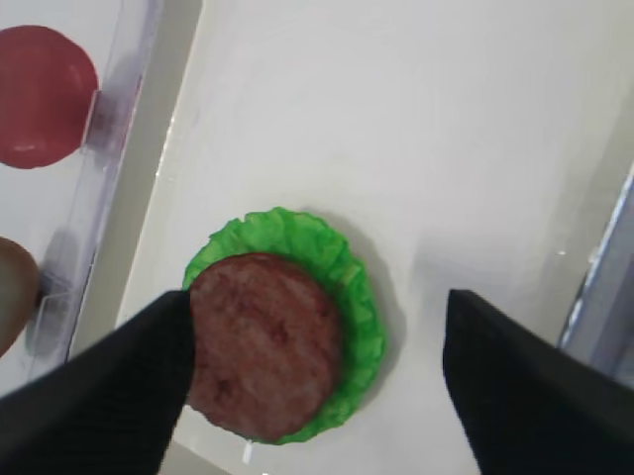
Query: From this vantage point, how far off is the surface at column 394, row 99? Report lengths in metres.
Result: 0.249 metres
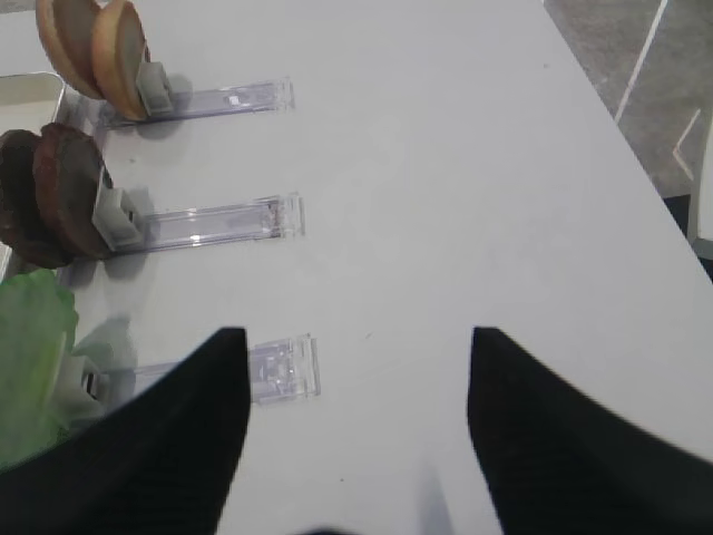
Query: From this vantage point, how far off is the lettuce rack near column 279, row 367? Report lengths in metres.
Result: 0.344 metres
